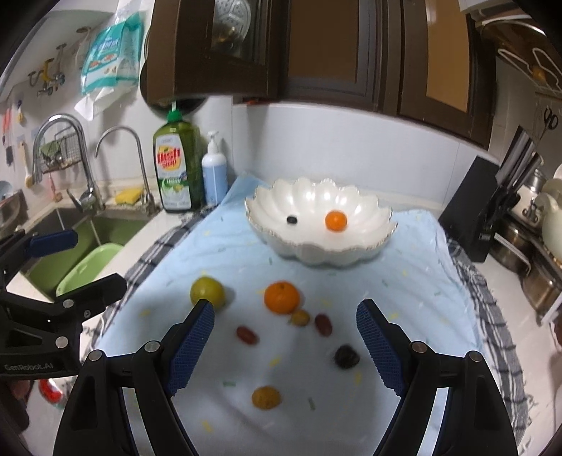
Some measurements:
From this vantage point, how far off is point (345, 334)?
245 mm
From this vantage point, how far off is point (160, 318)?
248 mm
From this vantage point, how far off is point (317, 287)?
317 mm
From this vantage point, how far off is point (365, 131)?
456 mm
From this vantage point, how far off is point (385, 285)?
318 mm
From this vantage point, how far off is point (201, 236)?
416 mm
